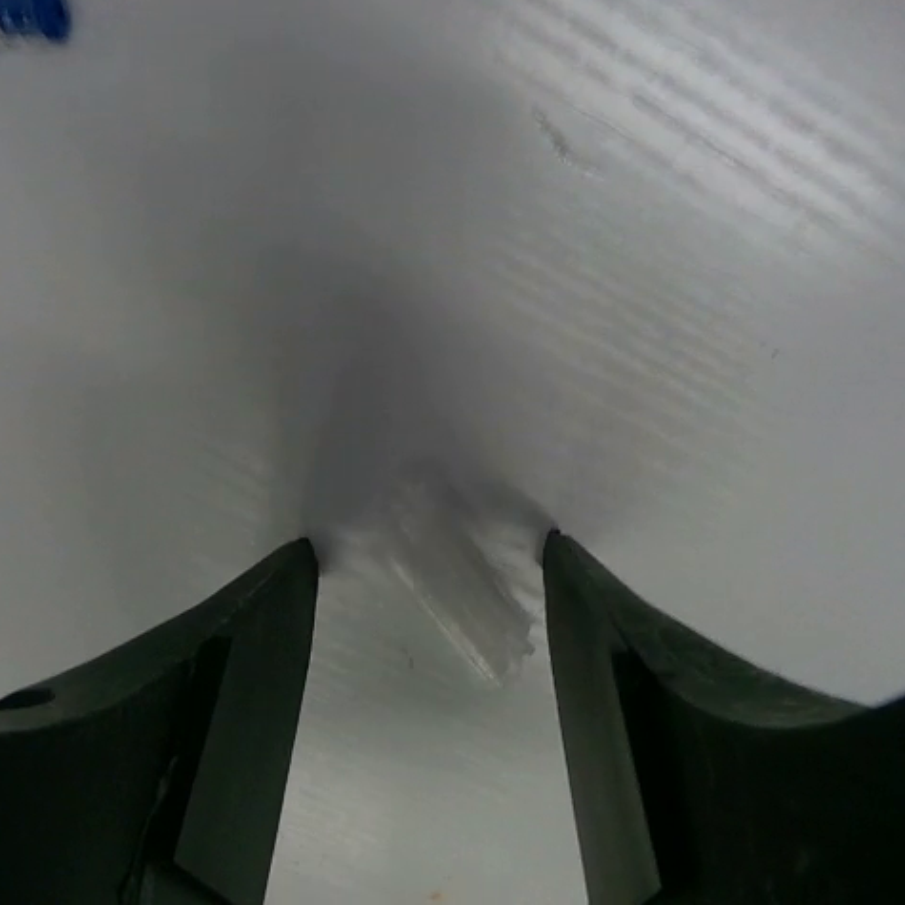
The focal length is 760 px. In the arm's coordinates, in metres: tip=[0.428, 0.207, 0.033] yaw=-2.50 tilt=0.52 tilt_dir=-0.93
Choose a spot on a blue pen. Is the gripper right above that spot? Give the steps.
Blue pen: at (14, 18)
Where the gripper would land: (429, 544)
Error right in the picture ≈ -0.059 m
Error up in the picture ≈ 0.094 m
Picture right, in the arm's axes = (cos(yaw), sin(yaw)) = (cos(-2.50), sin(-2.50)) = (-0.801, -0.598)
Picture up, in the arm's axes = (-sin(yaw), cos(yaw)) = (0.598, -0.801)
Move = error right × picture right + error up × picture up = -0.059 × (-0.801, -0.598) + 0.094 × (0.598, -0.801) = (0.103, -0.040) m
Target = tip + move = (0.428, 0.207) + (0.103, -0.040) = (0.531, 0.167) m
Length of the move = √(0.103² + (-0.040)²) = 0.110 m
Lined up (within 0.02 m)? 0.110 ≥ 0.02, so no
